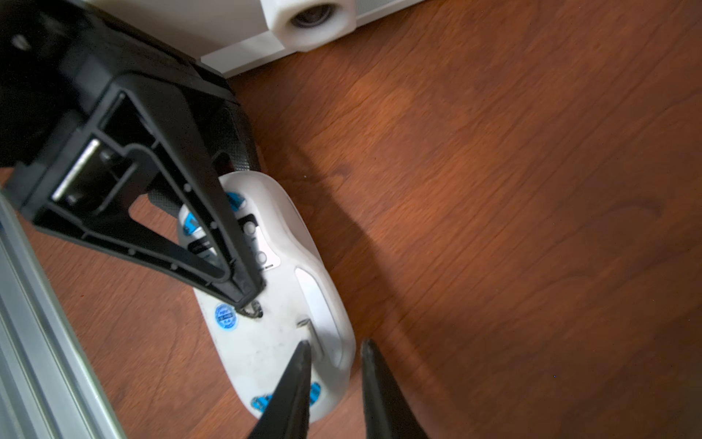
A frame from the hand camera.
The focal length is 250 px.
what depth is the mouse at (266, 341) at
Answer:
10.2 centimeters
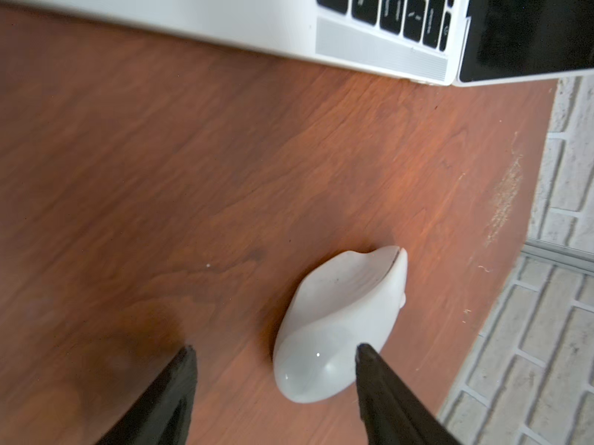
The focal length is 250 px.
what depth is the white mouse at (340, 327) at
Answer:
12.1 centimeters
